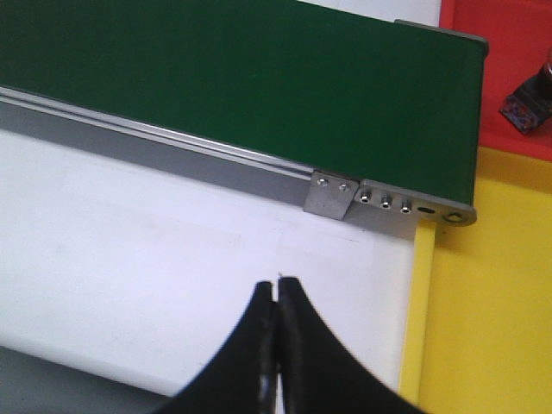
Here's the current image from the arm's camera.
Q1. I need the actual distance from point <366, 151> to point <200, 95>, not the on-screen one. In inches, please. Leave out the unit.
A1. 5.1

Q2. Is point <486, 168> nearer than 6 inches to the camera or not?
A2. No.

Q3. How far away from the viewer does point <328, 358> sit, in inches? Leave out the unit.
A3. 3.0

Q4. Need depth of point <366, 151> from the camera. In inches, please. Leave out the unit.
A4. 11.9

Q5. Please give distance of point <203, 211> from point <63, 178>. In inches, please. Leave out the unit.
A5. 4.8

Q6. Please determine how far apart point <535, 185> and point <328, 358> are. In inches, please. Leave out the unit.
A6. 14.2

